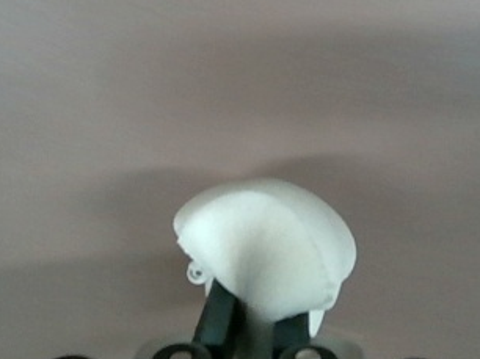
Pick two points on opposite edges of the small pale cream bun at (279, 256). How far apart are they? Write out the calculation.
True size ≈ 3.5 cm
Endpoints: (227, 290), (341, 218)
Apparent size = √((341 − 227)² + (290 − 218)²) = 135 px
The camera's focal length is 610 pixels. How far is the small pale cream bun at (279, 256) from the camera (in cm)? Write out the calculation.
Distance from the camera = focal length × true size ÷ apparent size = 610 × 3.5 ÷ 135 = 15.8 cm
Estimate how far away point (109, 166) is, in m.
0.190
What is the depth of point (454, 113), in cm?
20.6
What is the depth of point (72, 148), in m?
0.188
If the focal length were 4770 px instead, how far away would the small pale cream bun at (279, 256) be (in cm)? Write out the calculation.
Distance from the camera = focal length × true size ÷ apparent size = 4770 × 3.5 ÷ 135 = 123.7 cm
